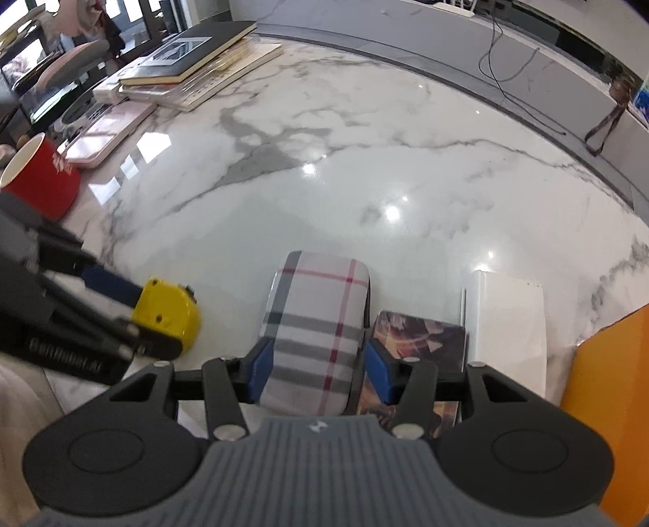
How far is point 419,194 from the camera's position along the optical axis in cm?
24.6

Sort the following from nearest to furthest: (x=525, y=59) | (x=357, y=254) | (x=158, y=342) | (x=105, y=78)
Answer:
(x=158, y=342) < (x=357, y=254) < (x=525, y=59) < (x=105, y=78)

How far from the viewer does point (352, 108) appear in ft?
1.01

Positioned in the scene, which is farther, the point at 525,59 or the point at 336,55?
the point at 525,59

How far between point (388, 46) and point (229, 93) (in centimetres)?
141.0

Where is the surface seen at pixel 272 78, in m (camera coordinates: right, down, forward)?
(-0.065, -0.270, 0.355)

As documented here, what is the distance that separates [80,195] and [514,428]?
16.63 inches

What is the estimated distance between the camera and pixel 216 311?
0.672 ft

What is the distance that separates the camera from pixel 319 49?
0.40m

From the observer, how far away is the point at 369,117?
30.0 cm

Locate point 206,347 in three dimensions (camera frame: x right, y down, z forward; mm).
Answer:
(-77, 50, 193)

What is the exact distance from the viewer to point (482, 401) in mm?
64

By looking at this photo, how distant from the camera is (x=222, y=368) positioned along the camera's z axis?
95mm

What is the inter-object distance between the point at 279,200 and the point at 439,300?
14.9 cm

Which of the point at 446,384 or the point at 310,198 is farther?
the point at 310,198

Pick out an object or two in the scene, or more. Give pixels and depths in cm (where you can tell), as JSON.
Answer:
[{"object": "red mug", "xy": [42, 182]}, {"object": "pink case", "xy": [106, 133], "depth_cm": 30.5}, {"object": "orange box", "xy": [609, 405]}, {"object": "plaid case", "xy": [318, 324], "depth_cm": 17.6}, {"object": "white box", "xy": [507, 320], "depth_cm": 16.2}, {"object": "dark patterned box", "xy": [422, 344], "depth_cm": 16.5}]

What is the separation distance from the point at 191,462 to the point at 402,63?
5.138 feet

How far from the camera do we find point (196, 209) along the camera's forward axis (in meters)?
0.25
